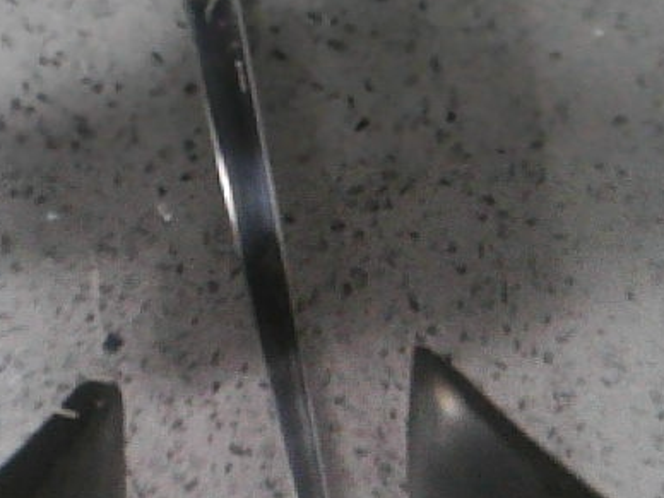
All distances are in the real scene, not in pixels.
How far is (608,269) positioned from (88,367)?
0.093 meters

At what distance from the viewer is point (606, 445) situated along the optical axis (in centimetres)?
16.8

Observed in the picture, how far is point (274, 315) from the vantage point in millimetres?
145

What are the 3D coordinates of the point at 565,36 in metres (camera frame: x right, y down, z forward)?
(0.038, -0.035, 0.142)

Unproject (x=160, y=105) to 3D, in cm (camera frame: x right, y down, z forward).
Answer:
(-2.7, -2.3, 13.1)

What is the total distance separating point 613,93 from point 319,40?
2.03 inches

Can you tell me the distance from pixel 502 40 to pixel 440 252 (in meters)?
0.037

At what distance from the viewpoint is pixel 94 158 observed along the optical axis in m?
0.132

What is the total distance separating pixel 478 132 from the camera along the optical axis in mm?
144

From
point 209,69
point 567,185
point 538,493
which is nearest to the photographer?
point 538,493

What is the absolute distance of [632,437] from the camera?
169mm

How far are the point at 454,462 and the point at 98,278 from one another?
71 millimetres

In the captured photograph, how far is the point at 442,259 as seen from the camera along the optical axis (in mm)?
149

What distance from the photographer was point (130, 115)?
13.1 centimetres

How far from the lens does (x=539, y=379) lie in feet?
0.528

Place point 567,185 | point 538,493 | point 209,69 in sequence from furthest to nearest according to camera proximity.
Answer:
point 567,185, point 209,69, point 538,493

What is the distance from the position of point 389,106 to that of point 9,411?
0.270ft

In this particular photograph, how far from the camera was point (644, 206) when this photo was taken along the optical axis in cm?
15.4

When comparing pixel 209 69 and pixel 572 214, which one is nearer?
pixel 209 69

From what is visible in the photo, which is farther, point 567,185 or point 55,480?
point 567,185

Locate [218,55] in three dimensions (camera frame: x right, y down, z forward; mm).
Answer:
(-18, -30, 129)

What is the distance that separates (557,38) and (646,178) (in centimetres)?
3.0

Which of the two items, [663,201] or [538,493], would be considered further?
[663,201]
